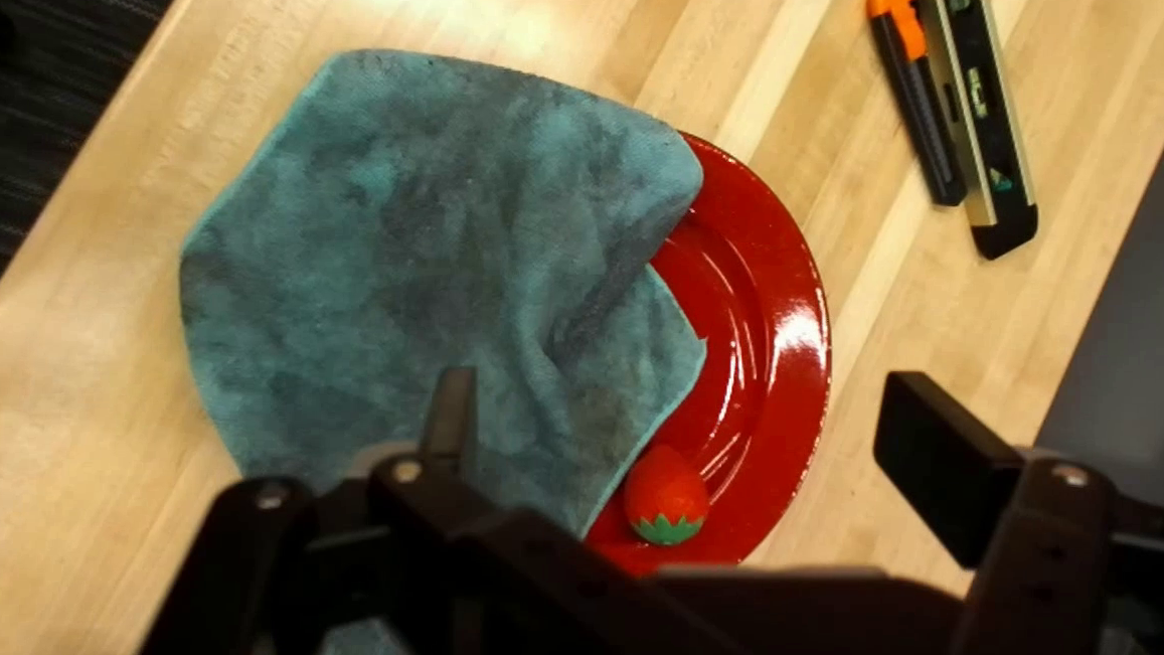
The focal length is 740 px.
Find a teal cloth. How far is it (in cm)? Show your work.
Location: (430, 235)
Edge pixels: (187, 240), (690, 326)
Apparent size = sqrt((690 - 187)^2 + (326 - 240)^2) = 510 px
Physical size: about 25.2 cm
Distance from the camera = focal length * physical size / apparent size = 740 * 25.2 / 510 = 36.6 cm
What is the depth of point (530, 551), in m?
0.089
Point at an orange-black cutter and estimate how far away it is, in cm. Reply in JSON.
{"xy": [894, 24], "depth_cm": 43.9}
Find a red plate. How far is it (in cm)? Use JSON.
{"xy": [733, 266], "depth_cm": 41.1}
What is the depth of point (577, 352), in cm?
38.0
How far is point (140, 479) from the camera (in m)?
0.330
